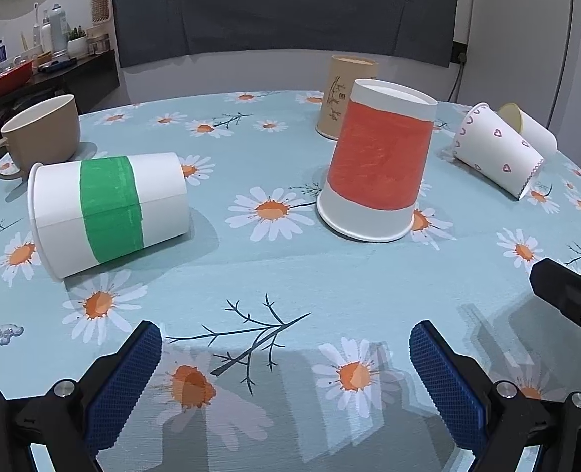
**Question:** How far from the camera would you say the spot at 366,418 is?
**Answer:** 115 millimetres.

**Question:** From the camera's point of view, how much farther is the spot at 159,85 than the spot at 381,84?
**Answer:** 680 millimetres.

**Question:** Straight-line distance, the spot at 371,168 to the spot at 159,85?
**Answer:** 948 millimetres.

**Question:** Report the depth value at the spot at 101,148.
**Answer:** 304 millimetres.

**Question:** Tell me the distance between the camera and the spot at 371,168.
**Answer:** 173 millimetres.

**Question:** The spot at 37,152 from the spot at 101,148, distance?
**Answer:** 83 millimetres.

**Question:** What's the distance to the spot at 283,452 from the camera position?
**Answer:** 103 millimetres.

